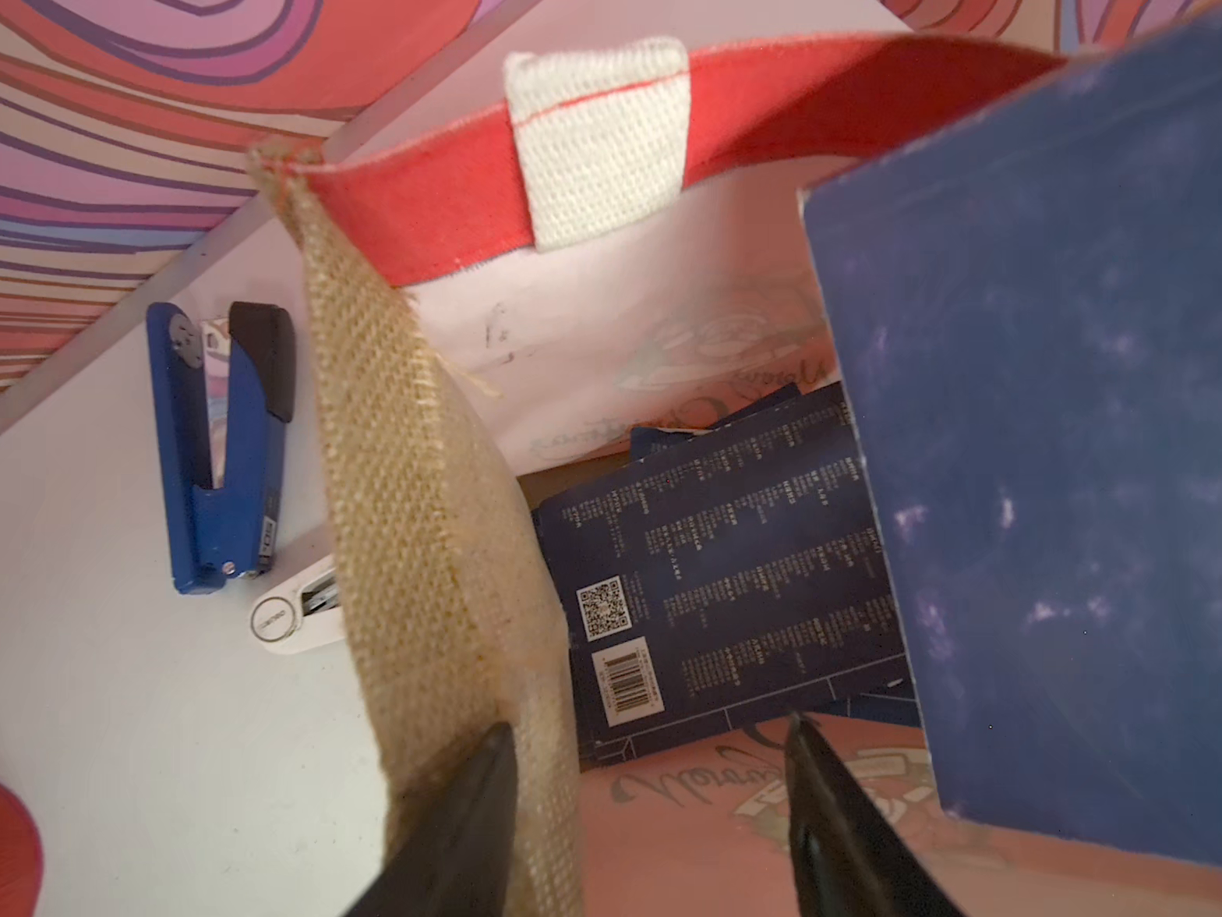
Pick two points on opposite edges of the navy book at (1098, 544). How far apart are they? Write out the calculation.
Real size ≈ 12.9 cm
Endpoints: (1098, 62), (1098, 841)
Size in the image = 841 - 62 = 779 px
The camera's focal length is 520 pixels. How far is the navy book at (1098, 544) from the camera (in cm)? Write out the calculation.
Distance = focal length × real size / size in the image = 520 × 12.9 / 779 = 8.6 cm
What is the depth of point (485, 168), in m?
0.101
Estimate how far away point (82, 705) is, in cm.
27.1
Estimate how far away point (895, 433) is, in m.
0.106
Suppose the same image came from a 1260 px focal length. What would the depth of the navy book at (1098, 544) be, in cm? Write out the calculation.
Distance = focal length × real size / size in the image = 1260 × 12.9 / 779 = 20.9 cm
